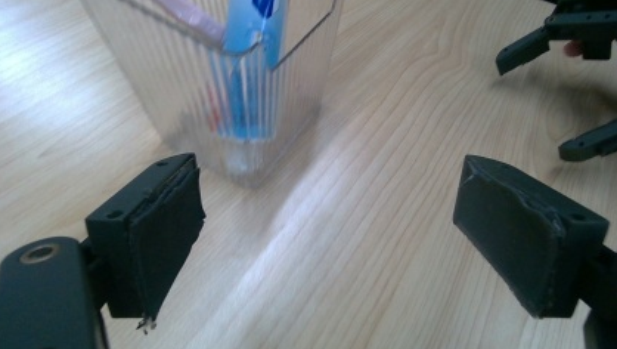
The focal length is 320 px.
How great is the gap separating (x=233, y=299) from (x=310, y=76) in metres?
0.140

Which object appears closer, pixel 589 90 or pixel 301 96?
pixel 301 96

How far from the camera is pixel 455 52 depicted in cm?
31.3

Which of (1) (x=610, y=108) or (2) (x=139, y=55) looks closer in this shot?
(2) (x=139, y=55)

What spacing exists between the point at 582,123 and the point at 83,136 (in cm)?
39.3

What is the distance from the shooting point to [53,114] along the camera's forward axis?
23.0cm

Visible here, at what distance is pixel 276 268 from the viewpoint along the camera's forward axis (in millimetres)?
181

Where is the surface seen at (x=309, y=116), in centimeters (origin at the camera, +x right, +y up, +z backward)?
(0.1, 4.4, -24.2)

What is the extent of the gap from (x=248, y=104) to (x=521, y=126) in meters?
0.230

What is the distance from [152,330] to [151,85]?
0.127m

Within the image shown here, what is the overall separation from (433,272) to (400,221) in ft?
0.117

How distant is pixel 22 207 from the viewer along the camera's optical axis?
0.618 ft

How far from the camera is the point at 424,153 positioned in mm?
236

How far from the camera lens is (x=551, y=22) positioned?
25.7 cm

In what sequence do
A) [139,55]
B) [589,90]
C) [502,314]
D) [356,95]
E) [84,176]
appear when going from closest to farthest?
[139,55], [502,314], [84,176], [356,95], [589,90]

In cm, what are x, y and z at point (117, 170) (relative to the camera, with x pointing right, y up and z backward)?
(-12.5, 0.2, -20.8)

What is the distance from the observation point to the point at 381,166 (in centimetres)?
22.6

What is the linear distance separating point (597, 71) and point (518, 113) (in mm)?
124

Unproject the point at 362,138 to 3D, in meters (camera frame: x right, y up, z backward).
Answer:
(0.040, 0.027, -0.240)

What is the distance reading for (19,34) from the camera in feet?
0.904

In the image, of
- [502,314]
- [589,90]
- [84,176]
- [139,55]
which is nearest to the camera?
[139,55]

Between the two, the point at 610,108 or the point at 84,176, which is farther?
the point at 610,108

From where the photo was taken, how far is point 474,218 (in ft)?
0.286
